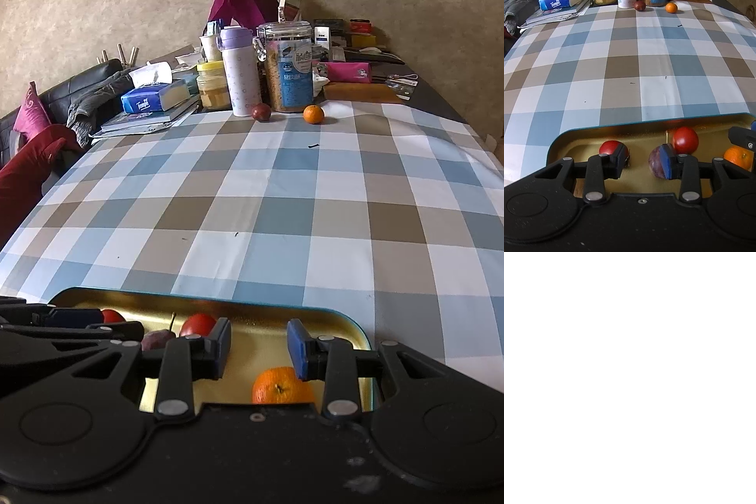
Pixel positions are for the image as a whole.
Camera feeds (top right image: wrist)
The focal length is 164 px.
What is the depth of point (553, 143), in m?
0.184
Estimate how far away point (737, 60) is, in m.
0.333
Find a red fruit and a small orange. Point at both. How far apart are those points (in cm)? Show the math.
Red fruit: at (685, 139), depth ≈ 19.5 cm
Small orange: at (671, 7), depth ≈ 43.8 cm
Offset in the image plane ≈ 35.8 cm
Depth offset = 43.8 - 19.5 = 24.3 cm
Total distance = √(offset in the image plane² + depth offset²) = √(35.8² + 24.3²) = 43.3 cm
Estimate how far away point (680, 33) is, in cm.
38.5
